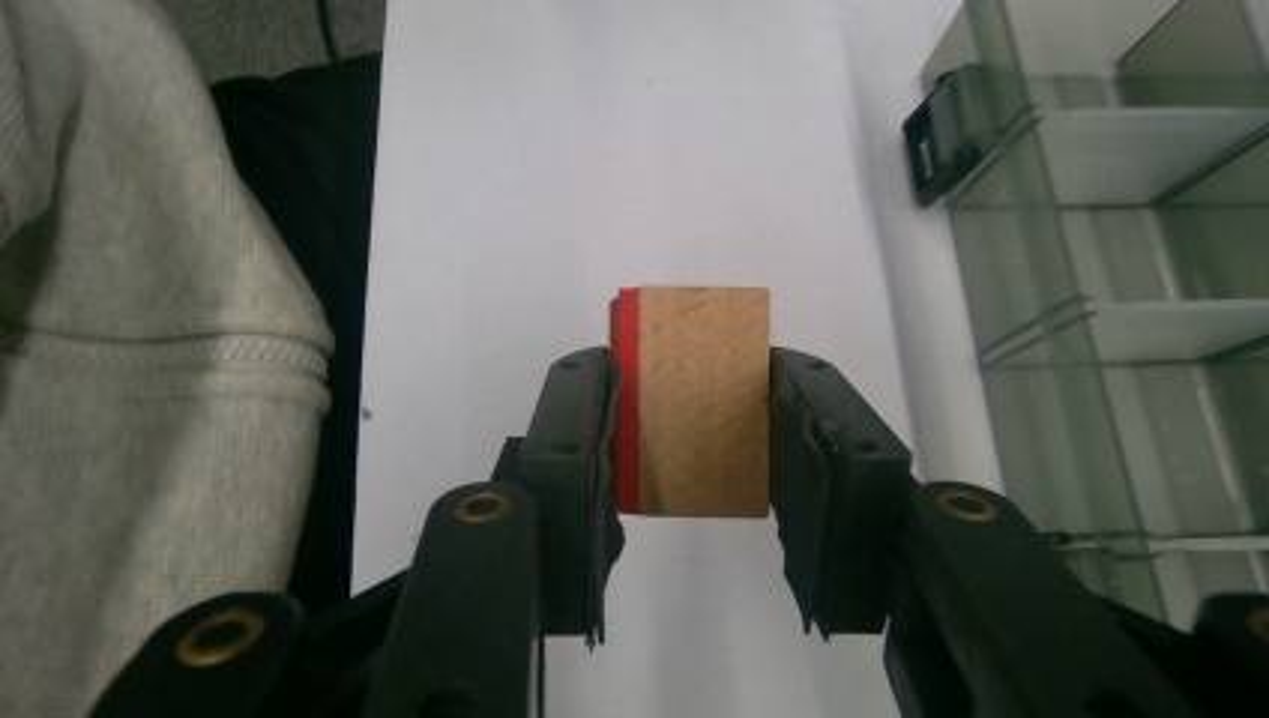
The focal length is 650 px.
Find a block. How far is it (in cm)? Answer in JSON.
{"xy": [695, 435], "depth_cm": 8.5}
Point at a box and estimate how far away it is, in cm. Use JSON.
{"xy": [1138, 225], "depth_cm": 19.0}
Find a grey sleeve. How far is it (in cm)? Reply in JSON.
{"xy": [136, 372], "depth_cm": 17.6}
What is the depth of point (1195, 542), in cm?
15.0
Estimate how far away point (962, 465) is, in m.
0.168
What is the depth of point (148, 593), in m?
0.154
